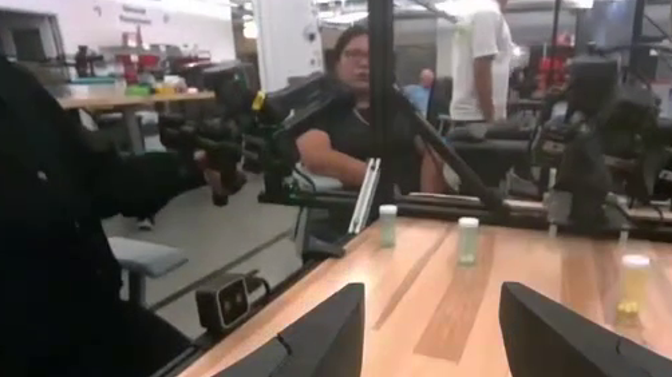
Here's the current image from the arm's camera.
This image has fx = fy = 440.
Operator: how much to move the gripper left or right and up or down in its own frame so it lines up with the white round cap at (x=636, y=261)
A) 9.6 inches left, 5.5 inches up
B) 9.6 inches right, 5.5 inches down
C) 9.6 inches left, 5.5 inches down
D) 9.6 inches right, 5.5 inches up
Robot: B
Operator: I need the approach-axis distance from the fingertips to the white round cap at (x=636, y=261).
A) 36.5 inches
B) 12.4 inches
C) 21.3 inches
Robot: B
